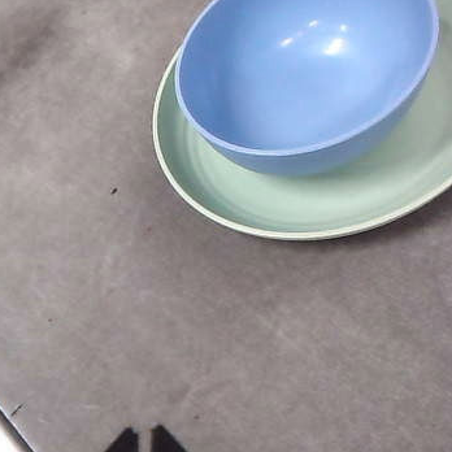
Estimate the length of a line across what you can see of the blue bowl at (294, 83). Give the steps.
Real size ~ 12.7 cm
Opposite edges: (175, 85), (420, 85)
Size in the image = 420 - 175 = 245 px
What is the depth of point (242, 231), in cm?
32.6
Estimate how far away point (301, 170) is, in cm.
30.8
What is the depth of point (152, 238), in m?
0.37
